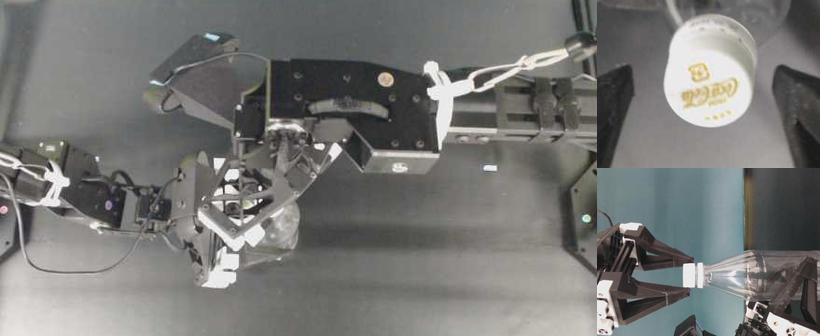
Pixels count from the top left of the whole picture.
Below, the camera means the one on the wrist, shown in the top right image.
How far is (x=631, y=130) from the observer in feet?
1.415

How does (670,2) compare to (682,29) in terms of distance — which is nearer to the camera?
(682,29)

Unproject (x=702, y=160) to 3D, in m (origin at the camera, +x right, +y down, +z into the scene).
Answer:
(-0.005, 0.068, 0.441)

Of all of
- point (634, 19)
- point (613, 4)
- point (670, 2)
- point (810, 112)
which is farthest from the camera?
point (634, 19)

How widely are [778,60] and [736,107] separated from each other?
213 millimetres

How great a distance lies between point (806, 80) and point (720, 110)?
4.6 cm

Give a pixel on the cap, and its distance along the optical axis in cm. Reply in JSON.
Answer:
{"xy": [710, 80], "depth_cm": 16.5}

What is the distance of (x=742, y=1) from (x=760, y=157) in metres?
0.245

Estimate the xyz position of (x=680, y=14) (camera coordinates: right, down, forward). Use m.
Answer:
(-0.012, -0.031, 0.215)

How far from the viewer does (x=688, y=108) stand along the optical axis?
171 millimetres

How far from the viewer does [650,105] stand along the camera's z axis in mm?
414

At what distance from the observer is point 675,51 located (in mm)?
172

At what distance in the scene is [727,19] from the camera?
0.589ft

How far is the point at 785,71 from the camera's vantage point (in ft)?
0.466

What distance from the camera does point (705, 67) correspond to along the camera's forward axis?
0.536 feet

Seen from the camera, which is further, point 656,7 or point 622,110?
point 656,7

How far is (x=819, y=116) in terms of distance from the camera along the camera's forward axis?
0.366 ft

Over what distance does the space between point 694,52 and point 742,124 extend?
0.843ft
